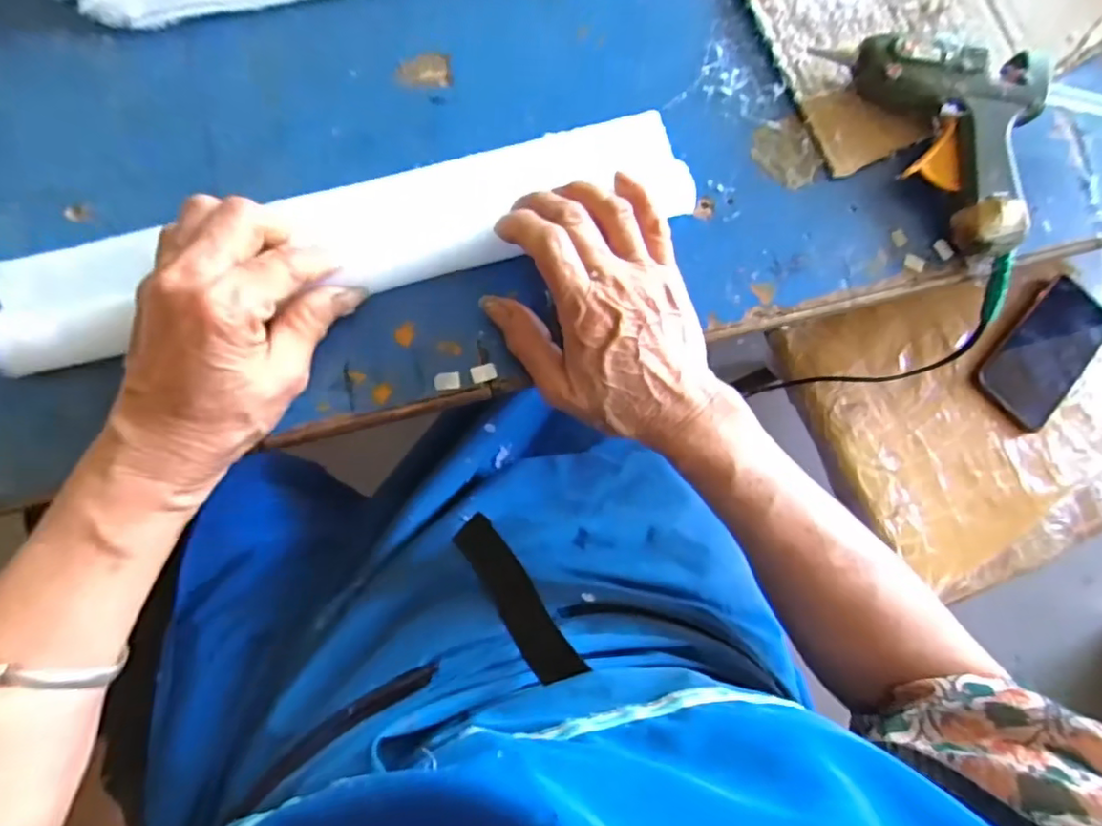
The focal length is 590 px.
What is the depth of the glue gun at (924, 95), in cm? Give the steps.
Edges: (812, 55), (1039, 57)
True span ≈ 12.9 cm
Span in the image = √((1039 − 812)² + (57 − 55)²) = 227 px
Distance from the camera = focal length × true span / span in the image = 590 × 12.9 / 227 = 33.5 cm
